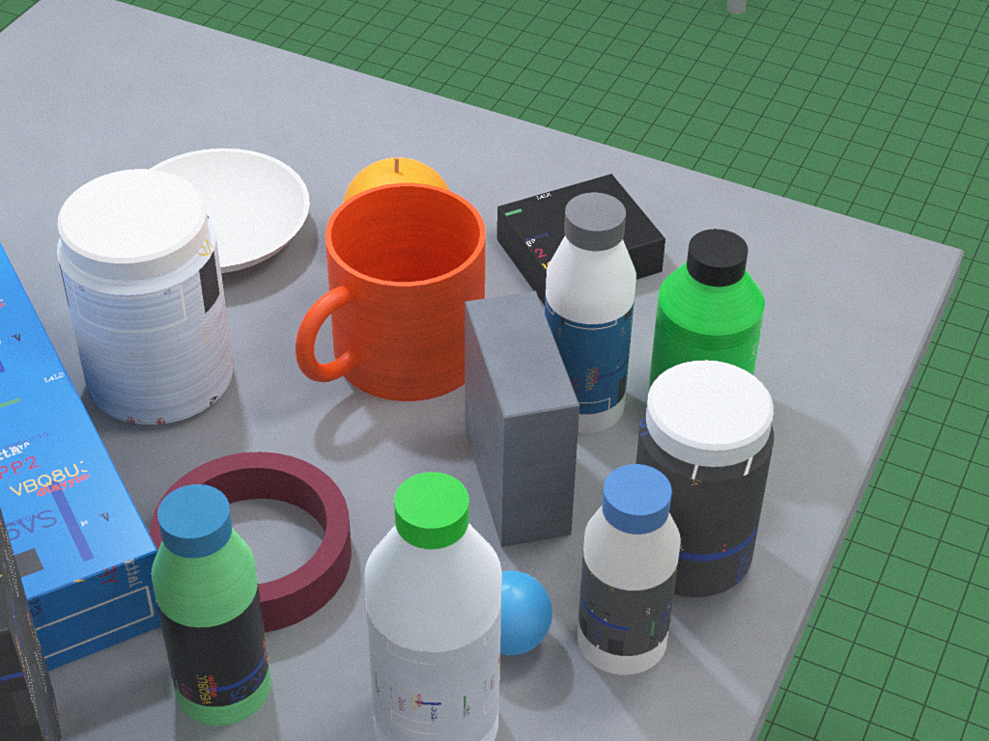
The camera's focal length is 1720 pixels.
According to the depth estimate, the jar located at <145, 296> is 86.1cm from the camera.
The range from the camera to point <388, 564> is 70.5cm.
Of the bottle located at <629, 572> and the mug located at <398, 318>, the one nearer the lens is the bottle.
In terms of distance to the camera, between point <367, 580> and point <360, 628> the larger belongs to point <360, 628>.
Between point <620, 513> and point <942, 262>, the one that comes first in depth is point <620, 513>.
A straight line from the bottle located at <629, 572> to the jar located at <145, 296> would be 28.3cm long.
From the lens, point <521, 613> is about 80.1cm away.
